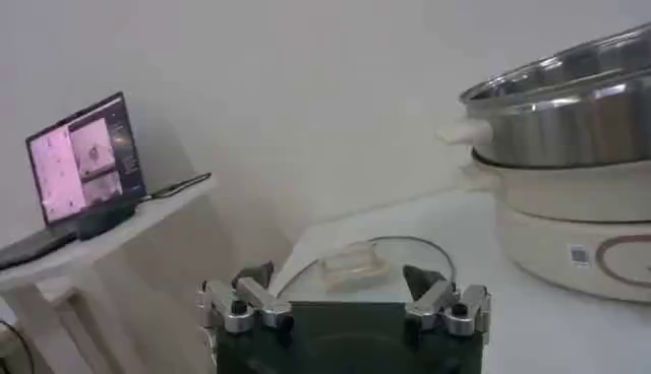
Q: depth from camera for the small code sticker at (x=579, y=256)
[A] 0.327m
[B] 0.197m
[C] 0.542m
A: [A]
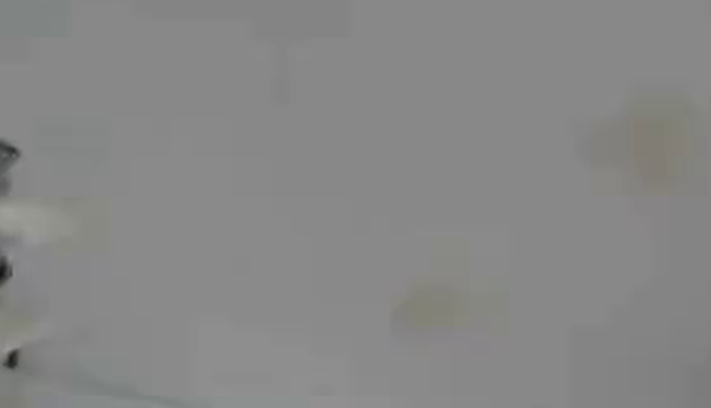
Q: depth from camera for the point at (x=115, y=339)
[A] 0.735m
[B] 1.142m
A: [A]
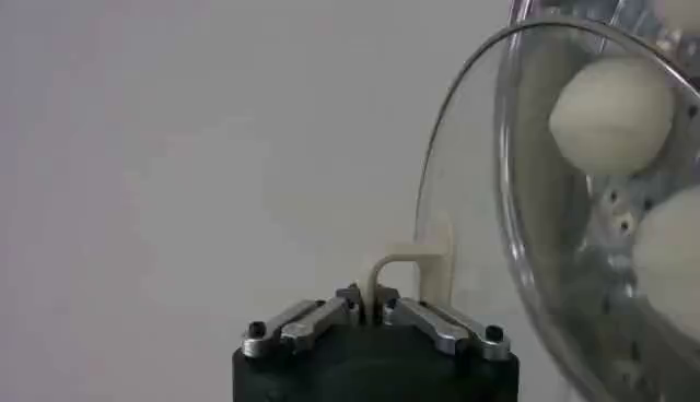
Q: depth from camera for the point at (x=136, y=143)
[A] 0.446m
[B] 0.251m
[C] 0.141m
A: [A]
